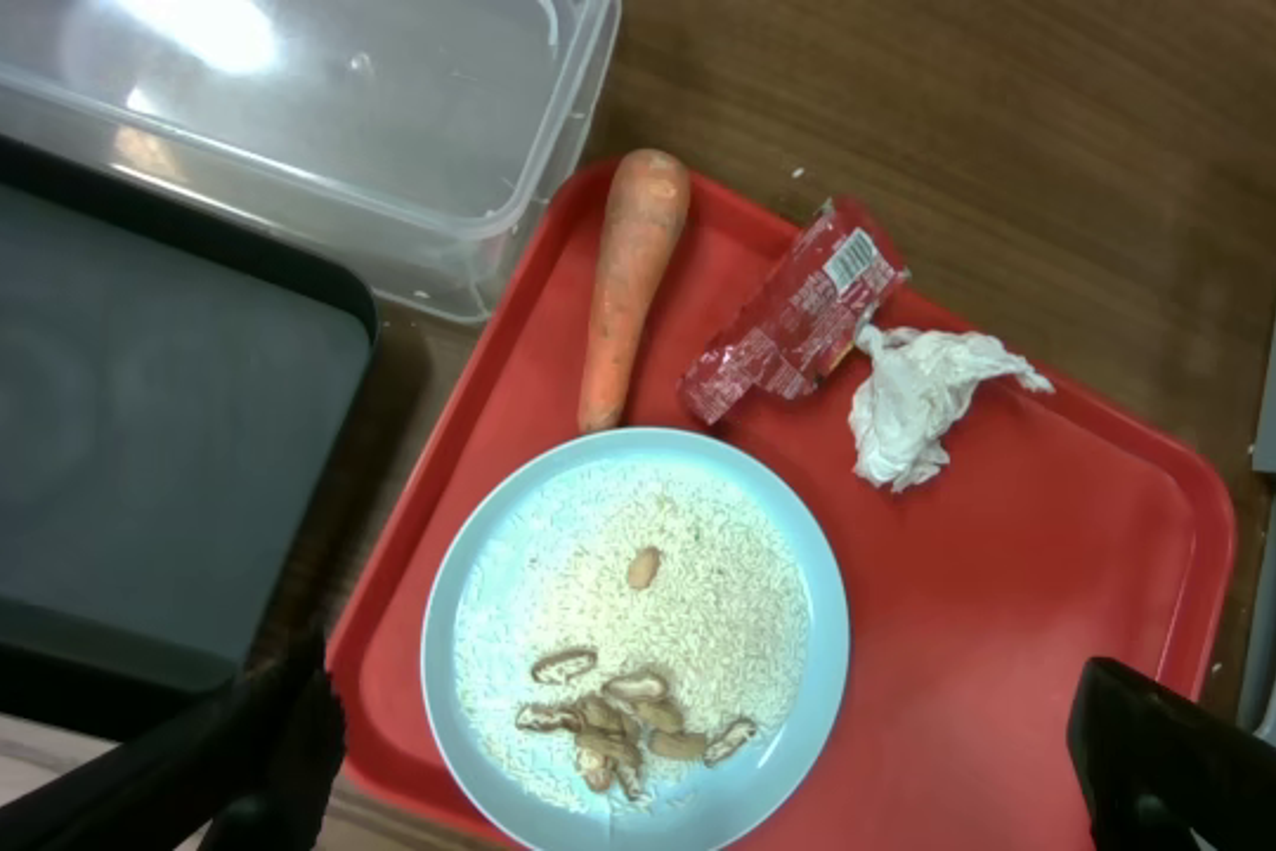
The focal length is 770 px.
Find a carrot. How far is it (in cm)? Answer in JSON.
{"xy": [622, 282], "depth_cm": 33.5}
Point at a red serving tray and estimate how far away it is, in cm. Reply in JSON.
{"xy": [1059, 618], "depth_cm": 40.4}
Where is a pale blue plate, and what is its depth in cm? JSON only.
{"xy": [634, 627], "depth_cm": 33.9}
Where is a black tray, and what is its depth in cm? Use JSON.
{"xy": [112, 450], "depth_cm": 30.0}
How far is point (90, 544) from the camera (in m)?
0.295
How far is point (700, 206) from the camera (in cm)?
36.9
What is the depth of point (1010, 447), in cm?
40.7
